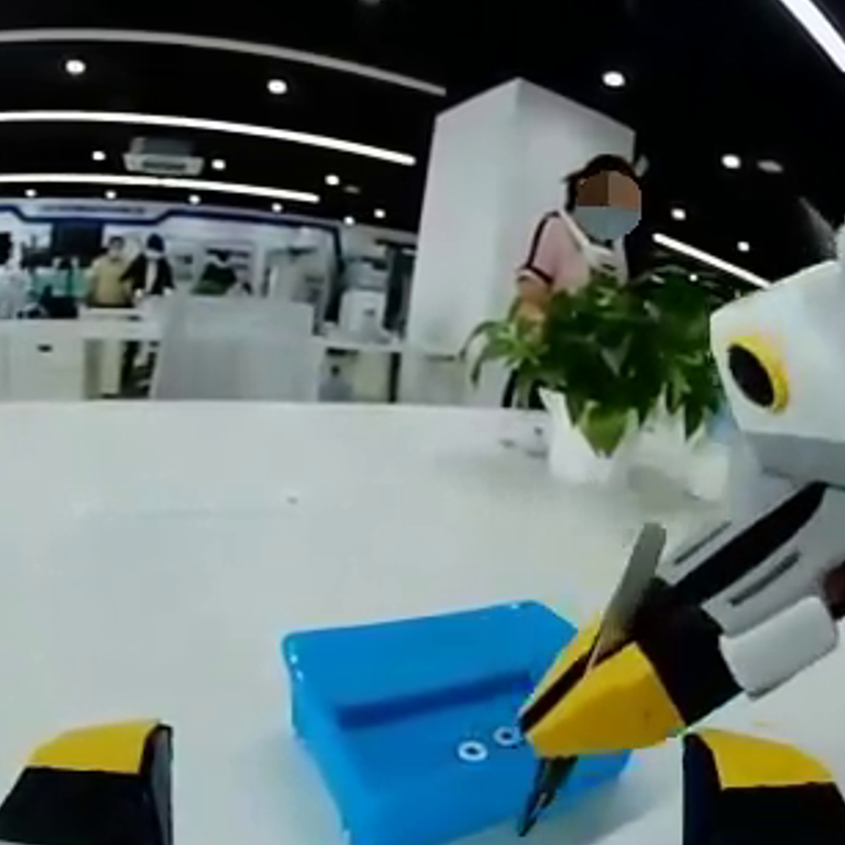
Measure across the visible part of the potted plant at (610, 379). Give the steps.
Actual span ≈ 21.5 cm
Opposite edges: (576, 293), (632, 436)
Apparent span = √((632 − 576)² + (436 − 293)²) = 154 px
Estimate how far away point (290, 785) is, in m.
0.24
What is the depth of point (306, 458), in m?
0.79
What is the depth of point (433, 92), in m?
3.42
